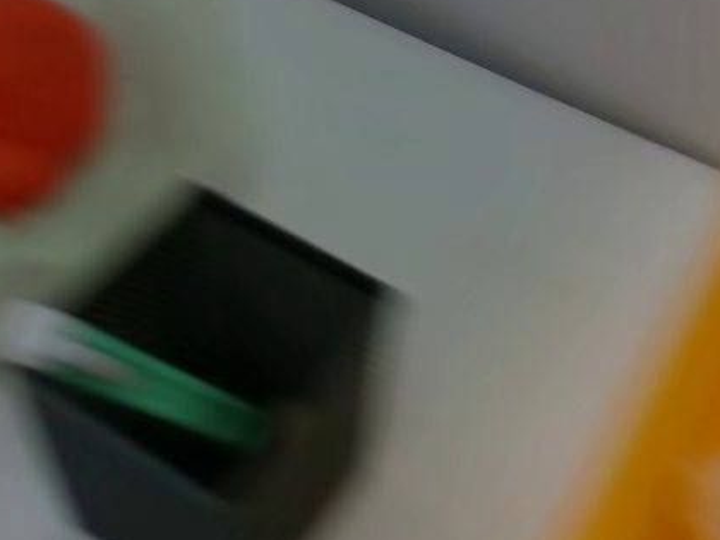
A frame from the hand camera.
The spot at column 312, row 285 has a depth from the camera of 298 mm.
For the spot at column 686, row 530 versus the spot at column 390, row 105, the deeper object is the spot at column 390, row 105.
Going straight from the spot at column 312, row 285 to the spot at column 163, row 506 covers 73 mm.
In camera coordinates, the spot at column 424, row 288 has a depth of 406 mm.
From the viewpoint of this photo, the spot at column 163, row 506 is 282 mm away.
